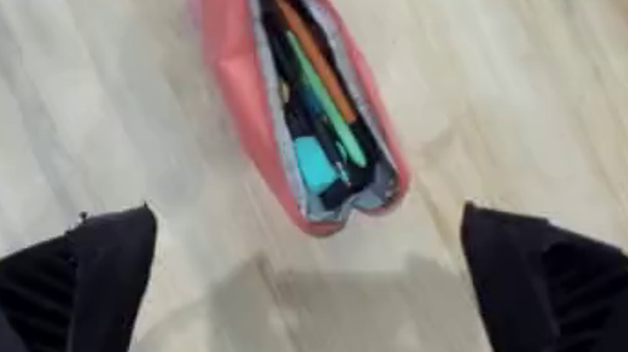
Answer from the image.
Give the depth of the orange pen at <302, 41> relative to the camera. Measure in meters.

0.468 m.

Give me the range from the camera to the surface at <201, 272>. Measure in meters.

0.497 m.

Less than 0.9 m from the camera: is that where the surface at <314, 241> is?

Yes.

How far does the orange pen at <302, 41> sit from the surface at <117, 44>? Measure in meters.

0.147 m.

distance camera the surface at <117, 44>
Measure in meters.

0.508 m.

Compute the depth of the surface at <303, 165> in camera coordinates. Measure in meters.

0.475 m.

camera to the surface at <8, 217> distance pls
Measure in meters.

0.493 m.

